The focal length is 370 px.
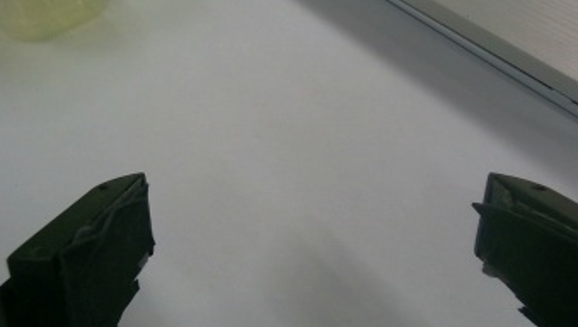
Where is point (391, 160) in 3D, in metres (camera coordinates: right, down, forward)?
(0.047, -0.001, 0.173)

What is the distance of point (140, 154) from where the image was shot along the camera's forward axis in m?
0.172

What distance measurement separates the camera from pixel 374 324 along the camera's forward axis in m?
0.136

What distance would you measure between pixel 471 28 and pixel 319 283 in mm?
159

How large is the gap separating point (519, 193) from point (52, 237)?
9.3 cm

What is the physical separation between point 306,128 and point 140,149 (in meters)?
0.079

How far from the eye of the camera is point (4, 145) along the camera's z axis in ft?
0.567

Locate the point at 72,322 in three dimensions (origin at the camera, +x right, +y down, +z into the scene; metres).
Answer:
(-0.036, 0.027, 0.060)

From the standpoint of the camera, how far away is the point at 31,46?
207 mm

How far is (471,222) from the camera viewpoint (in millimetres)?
158

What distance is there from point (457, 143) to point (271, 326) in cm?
11.9

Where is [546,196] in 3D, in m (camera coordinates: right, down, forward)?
(0.054, 0.007, 0.079)

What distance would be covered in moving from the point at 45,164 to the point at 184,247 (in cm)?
8.0

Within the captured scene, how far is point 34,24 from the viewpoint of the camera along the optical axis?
0.702ft

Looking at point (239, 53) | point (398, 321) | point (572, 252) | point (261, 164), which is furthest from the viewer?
point (239, 53)

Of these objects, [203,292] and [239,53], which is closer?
[203,292]

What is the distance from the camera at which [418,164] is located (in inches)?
6.78

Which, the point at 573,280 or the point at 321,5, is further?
the point at 321,5

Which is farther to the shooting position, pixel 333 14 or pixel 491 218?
pixel 333 14

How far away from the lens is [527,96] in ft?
0.636

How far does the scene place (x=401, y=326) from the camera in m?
0.136

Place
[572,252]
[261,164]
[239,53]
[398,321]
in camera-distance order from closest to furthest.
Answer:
[572,252]
[398,321]
[261,164]
[239,53]

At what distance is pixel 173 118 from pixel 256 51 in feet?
0.202
